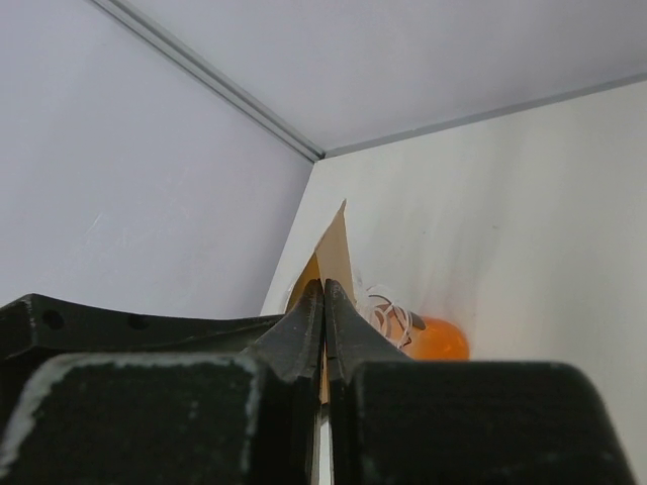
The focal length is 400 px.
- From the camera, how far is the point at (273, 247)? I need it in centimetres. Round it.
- Approximately 85 cm.
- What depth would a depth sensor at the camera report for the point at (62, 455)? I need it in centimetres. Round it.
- Approximately 3 cm.
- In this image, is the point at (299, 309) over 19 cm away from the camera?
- No.
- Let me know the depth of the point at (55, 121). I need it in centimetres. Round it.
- Approximately 60 cm.
